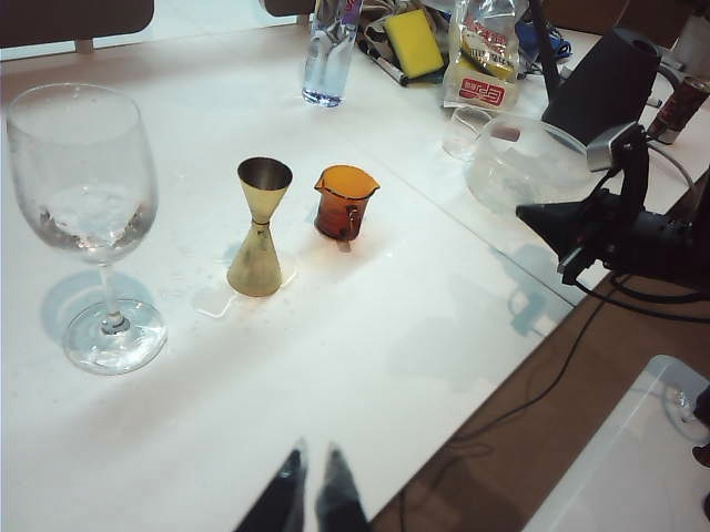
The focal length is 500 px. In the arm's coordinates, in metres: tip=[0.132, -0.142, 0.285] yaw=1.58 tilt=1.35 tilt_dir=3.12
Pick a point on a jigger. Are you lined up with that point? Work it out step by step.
Jigger: pixel (261, 227)
Going straight down, the gripper lands: below the picture
Error right in the picture: about -0.054 m
Error up in the picture: about 0.301 m
Picture right, in the arm's axes = (cos(yaw), sin(yaw)) = (cos(1.58), sin(1.58)) = (-0.009, 1.000)
Picture up, in the arm's axes = (-sin(yaw), cos(yaw)) = (-1.000, -0.009)
Move = error right * picture right + error up * picture up = -0.054 * (-0.009, 1.000) + 0.301 * (-1.000, -0.009) = (-0.301, -0.057) m
Goal = tip + move = (0.132, -0.142) + (-0.301, -0.057) = (-0.169, -0.199) m
Length of the move = sqrt((-0.301)^2 + (-0.057)^2) = 0.306 m
Lined up (within 0.02 m)? 0.306 >= 0.02, so no
